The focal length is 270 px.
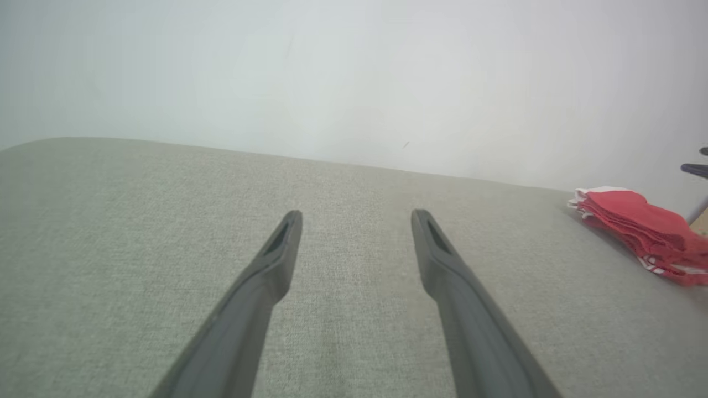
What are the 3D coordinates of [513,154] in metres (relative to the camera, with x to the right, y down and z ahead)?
(0.404, -0.144, 0.675)

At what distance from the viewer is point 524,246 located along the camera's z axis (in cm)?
31.3

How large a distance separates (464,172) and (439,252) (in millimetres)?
659

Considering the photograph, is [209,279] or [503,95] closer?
[209,279]

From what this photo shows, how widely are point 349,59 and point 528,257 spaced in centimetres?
45.0

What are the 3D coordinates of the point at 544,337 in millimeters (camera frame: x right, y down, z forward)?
(156, 105, 214)

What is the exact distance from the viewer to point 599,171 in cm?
74.9

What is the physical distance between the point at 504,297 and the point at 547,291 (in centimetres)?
5.7

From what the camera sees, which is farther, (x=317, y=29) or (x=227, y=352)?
(x=317, y=29)

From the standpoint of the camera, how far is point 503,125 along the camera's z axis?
2.064ft

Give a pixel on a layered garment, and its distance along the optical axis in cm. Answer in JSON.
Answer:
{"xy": [642, 226], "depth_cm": 34.1}

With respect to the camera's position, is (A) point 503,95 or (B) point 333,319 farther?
(A) point 503,95

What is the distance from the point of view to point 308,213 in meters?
0.281

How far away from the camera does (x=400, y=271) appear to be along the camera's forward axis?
23.7cm

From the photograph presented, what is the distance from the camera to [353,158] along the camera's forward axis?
24.06 inches

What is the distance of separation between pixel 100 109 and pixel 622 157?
50.01 inches

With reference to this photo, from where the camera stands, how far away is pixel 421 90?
558 mm

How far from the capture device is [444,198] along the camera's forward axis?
0.384 m
